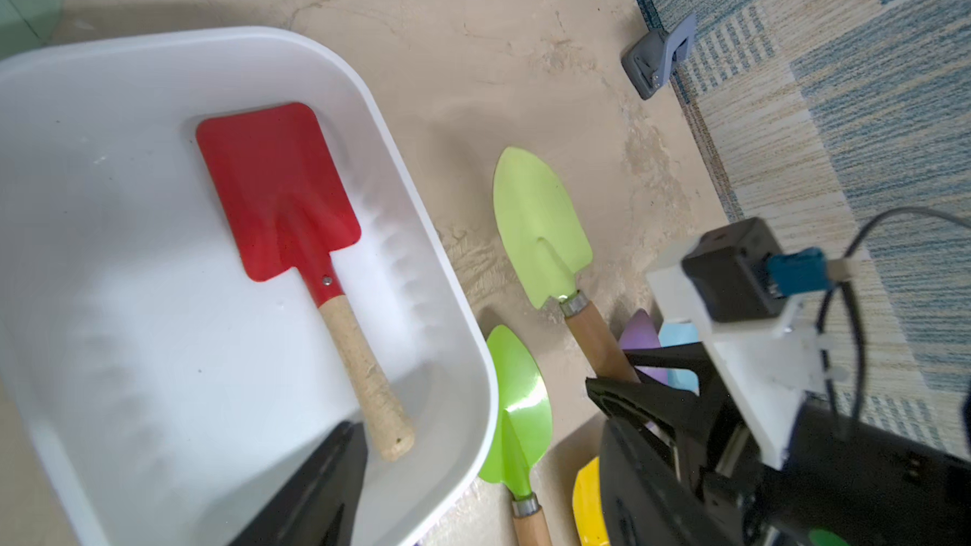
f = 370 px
Q1. Which way and how far, on each of its three axes, should the hand travel to reach the red shovel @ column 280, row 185 (m)?
A1. Left by 0.122 meters, up by 0.012 meters, forward by 0.144 meters

